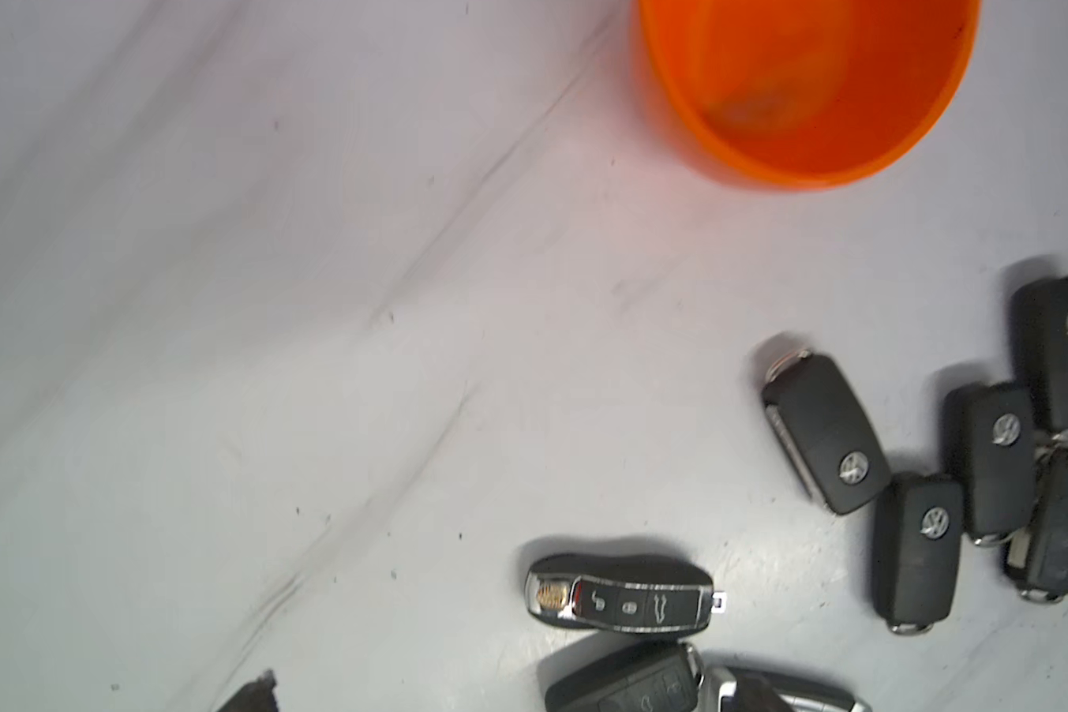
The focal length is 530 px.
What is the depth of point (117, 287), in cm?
19.8
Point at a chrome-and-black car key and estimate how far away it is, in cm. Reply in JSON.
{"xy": [1050, 555], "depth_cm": 23.6}
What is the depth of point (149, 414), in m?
0.204
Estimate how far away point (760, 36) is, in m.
0.205
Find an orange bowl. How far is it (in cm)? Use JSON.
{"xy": [803, 32], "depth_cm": 19.9}
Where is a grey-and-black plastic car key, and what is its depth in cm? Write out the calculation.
Location: (813, 410)
Edges: (784, 358), (865, 504)
Size in the image = sqrt((865 - 784)^2 + (504 - 358)^2) = 167 px
Actual size ≈ 6.7 cm
Distance from the camera = focal length * actual size / size in the image = 530 * 6.7 / 167 = 21.3 cm
